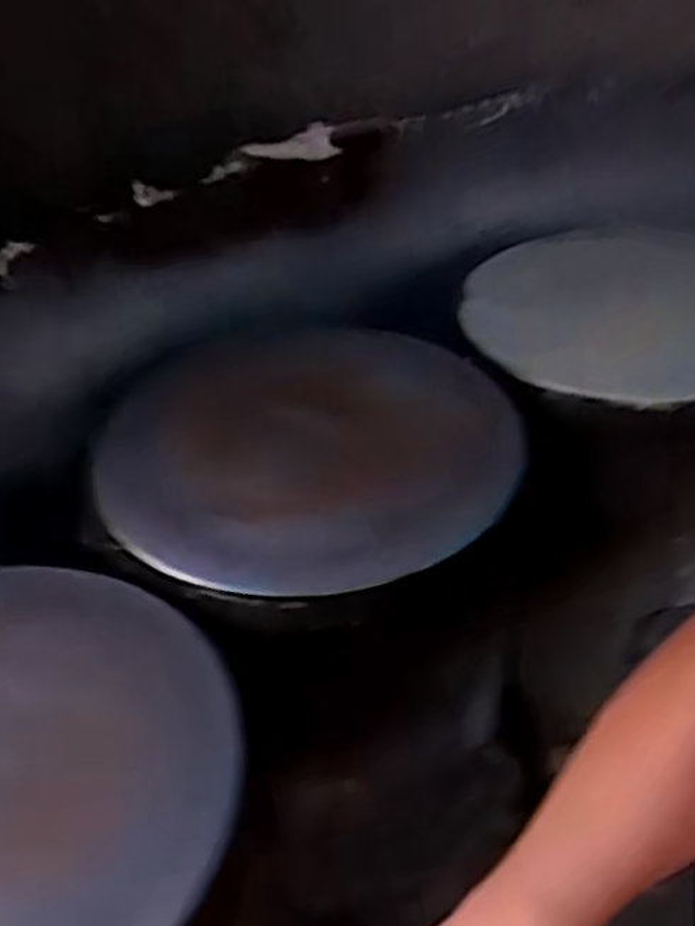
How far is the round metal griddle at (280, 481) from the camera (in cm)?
82.6
